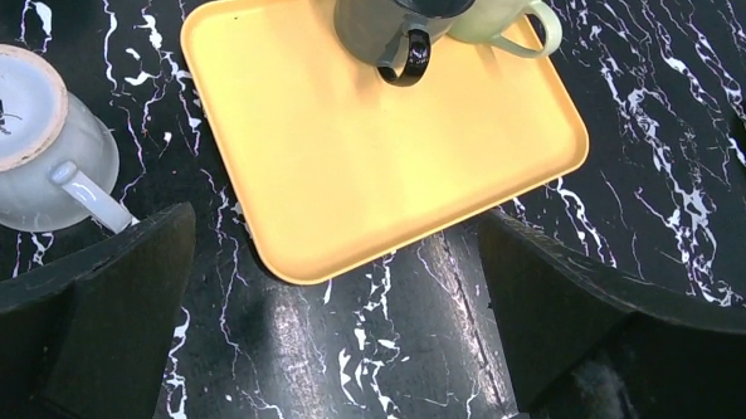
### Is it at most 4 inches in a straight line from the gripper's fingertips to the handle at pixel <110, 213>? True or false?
false

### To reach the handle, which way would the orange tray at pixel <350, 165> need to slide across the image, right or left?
left

